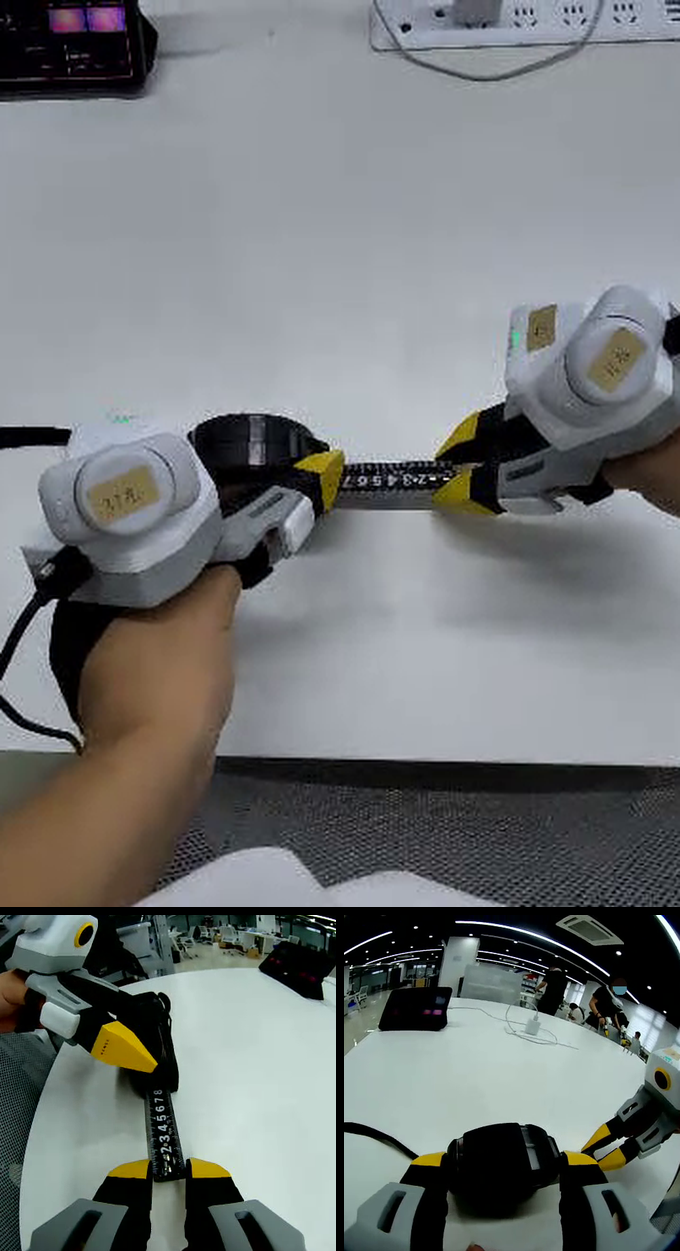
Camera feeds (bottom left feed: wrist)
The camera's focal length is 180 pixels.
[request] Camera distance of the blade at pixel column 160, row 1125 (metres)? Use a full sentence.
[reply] In this image, the depth of the blade at pixel column 160, row 1125 is roughly 0.131m.
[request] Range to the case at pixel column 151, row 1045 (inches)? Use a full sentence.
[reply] The case at pixel column 151, row 1045 appears at a camera distance of 6.0in.
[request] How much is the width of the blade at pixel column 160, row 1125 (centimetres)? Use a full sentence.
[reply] The blade at pixel column 160, row 1125 is approximately 2.3cm in width.
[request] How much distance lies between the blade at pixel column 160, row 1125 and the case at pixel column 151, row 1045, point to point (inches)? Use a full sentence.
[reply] The blade at pixel column 160, row 1125 and the case at pixel column 151, row 1045 are 2.7in apart.
